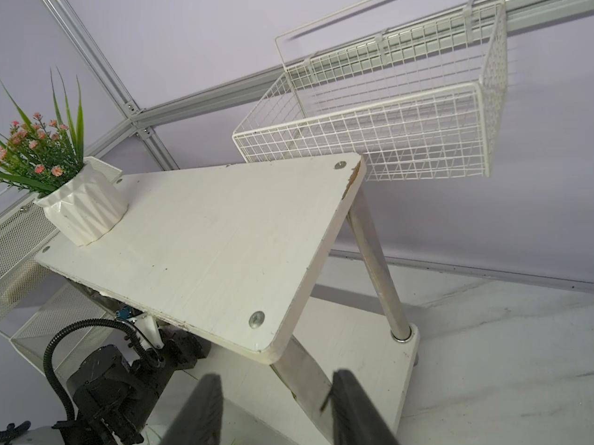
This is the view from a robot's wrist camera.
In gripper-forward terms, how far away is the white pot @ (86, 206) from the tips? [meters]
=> That'd be 0.315 meters.
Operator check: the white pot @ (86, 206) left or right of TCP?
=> The white pot @ (86, 206)? left.
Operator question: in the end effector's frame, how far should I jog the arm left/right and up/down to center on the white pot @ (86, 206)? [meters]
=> Move the gripper 0.254 meters to the left and 0.098 meters down.
